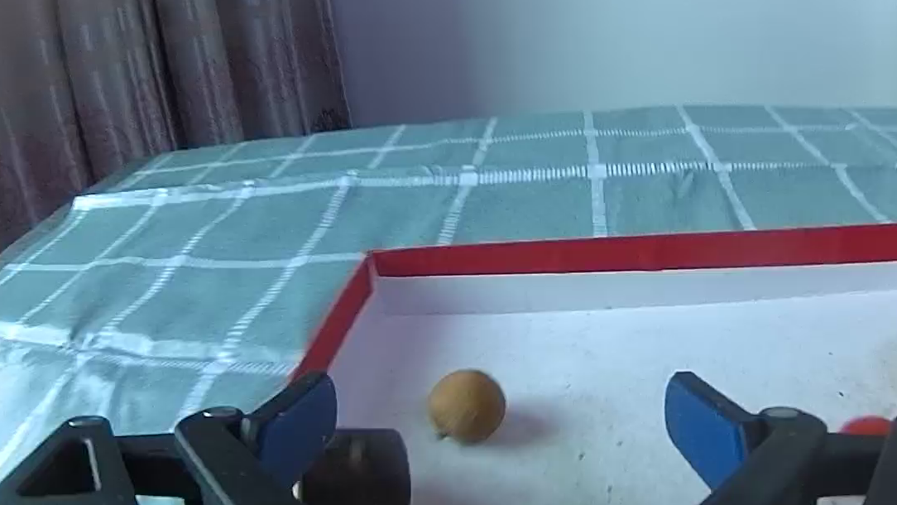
With the gripper camera view in mind, would the small brown round fruit located at (x=466, y=406) be wider than 6.5 cm?
A: Yes
B: No
B
can you tell me if the shallow red-rimmed white box located at (x=650, y=257) is down or up from the small brown round fruit located at (x=466, y=406) in the picture?
A: up
B: down
A
Horizontally in the photo, is the path from the shallow red-rimmed white box located at (x=650, y=257) to the small brown round fruit located at (x=466, y=406) to the right or to the left?
A: left
B: right
A
